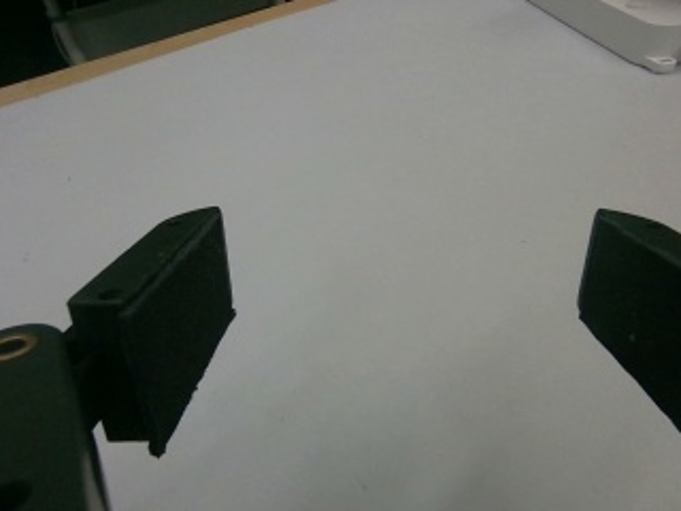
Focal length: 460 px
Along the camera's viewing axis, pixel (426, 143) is 293 millimeters out.
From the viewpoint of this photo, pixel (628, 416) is 154 millimeters away.
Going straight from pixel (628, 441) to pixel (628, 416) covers 10 millimeters.
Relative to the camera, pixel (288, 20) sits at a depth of 471 millimeters.
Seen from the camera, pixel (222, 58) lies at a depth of 415 millimeters.
